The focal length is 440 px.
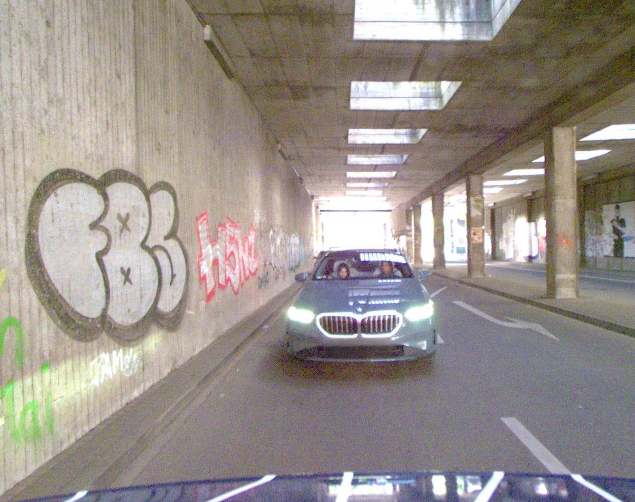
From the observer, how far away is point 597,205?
22.4 meters

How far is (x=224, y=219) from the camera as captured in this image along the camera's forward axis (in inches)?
314

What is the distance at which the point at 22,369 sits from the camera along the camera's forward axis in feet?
10.0

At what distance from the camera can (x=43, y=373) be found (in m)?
3.26

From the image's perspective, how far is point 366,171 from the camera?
19583 millimetres

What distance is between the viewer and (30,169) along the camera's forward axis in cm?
319

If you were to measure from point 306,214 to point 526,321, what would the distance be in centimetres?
1737

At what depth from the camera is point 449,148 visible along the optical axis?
582 inches

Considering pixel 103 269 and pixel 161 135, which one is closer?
pixel 103 269

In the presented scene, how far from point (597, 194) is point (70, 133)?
82.9ft

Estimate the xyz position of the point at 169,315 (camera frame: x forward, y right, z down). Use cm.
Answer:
(542, -173, 77)

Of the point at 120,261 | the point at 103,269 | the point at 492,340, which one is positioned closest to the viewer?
the point at 103,269

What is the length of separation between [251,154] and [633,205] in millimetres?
18498

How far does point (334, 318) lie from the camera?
5189mm

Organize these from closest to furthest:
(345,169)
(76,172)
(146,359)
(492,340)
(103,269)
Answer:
1. (76,172)
2. (103,269)
3. (146,359)
4. (492,340)
5. (345,169)

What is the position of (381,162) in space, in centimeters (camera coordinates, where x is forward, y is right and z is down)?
(1844, 275, -371)

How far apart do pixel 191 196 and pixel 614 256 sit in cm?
2220

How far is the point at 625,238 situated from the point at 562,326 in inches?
621

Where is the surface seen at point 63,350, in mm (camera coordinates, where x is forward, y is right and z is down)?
(3478, -1889, 743)

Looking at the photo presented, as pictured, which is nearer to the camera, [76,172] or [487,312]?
[76,172]

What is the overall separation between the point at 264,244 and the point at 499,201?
2982cm

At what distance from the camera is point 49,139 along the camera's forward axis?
3.41 m

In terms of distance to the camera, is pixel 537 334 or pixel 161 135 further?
pixel 537 334
